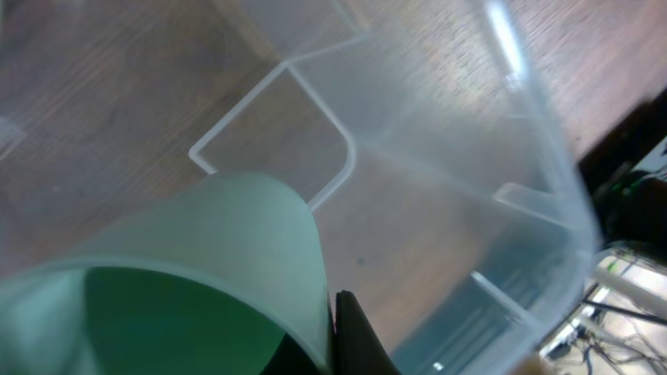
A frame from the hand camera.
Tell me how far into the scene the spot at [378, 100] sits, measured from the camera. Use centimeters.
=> 21.2cm
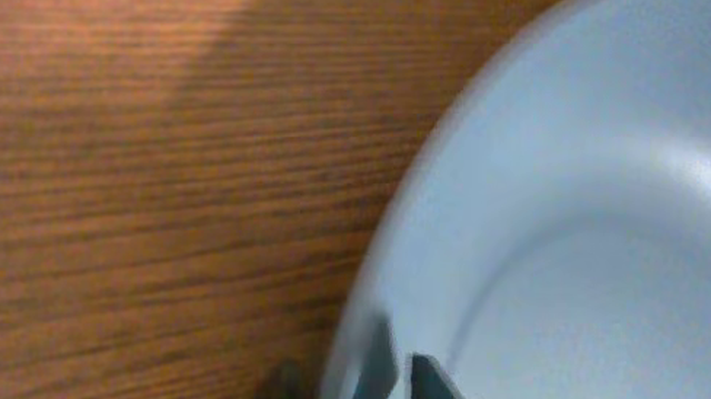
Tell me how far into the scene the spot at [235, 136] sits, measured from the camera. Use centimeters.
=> 10.1cm
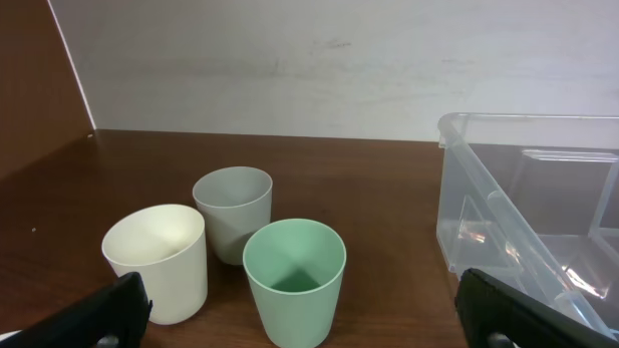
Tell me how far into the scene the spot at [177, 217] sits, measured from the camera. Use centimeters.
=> 29.2cm
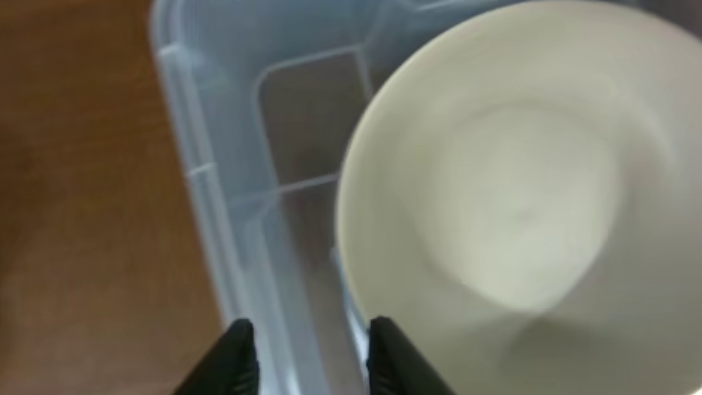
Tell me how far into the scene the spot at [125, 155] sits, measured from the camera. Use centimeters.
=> 29.6cm
